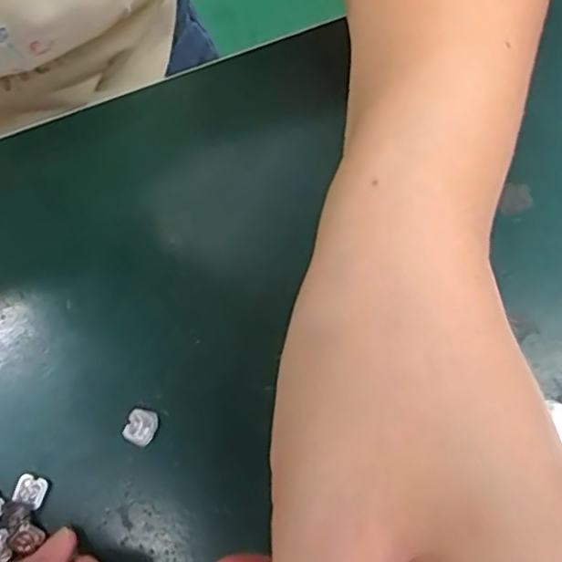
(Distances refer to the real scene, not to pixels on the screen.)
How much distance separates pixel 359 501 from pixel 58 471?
14.0 centimetres

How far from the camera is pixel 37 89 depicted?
28.8 cm

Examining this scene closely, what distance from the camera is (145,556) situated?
19.5cm

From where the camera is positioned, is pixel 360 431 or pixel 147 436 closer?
pixel 360 431

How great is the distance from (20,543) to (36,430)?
0.04m

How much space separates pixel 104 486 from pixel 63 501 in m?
0.01

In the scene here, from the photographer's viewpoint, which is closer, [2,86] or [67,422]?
[67,422]

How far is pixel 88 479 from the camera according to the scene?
0.664ft

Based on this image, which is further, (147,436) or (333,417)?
(147,436)

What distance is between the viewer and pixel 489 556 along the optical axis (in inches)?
3.77

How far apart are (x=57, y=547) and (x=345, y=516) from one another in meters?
0.13

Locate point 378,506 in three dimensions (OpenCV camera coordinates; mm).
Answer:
(16, 38, 98)

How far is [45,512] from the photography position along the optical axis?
0.20 meters

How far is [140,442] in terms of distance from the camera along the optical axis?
0.669 feet

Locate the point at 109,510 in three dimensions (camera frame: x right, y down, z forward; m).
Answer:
(-0.059, 0.078, 0.199)

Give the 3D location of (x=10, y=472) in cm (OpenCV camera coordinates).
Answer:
(-9.3, 6.6, 20.0)

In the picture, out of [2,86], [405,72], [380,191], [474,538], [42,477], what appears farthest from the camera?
[2,86]

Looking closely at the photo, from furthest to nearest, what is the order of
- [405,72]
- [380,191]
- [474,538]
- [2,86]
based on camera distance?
[2,86] → [405,72] → [380,191] → [474,538]

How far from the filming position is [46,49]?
0.23 m

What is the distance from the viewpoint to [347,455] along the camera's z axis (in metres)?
0.10

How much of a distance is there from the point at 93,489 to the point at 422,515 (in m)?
0.14

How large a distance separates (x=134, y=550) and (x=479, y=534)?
0.14m

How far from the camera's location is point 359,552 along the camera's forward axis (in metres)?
0.10
